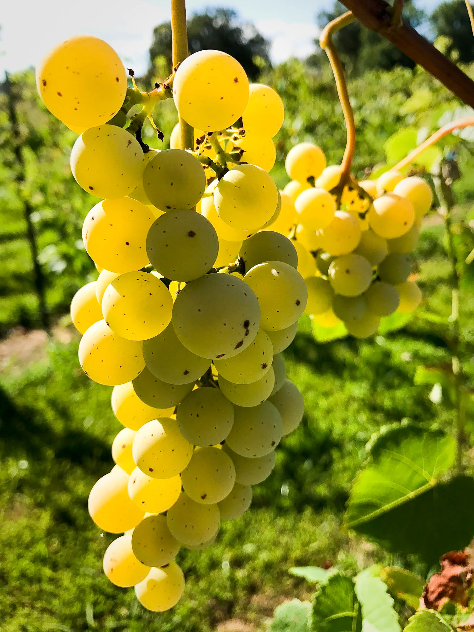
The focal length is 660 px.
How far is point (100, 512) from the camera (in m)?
0.170
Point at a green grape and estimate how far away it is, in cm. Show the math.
Location: (81, 82)
Opposite edges: (69, 39), (94, 125)
Apparent size = √((94 - 69)² + (125 - 39)²) = 90 px
True size ≈ 1.7 cm
Depth = focal length × true size / apparent size = 660 × 1.7 / 90 = 12.5 cm
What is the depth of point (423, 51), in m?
0.142
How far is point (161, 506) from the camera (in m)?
0.164
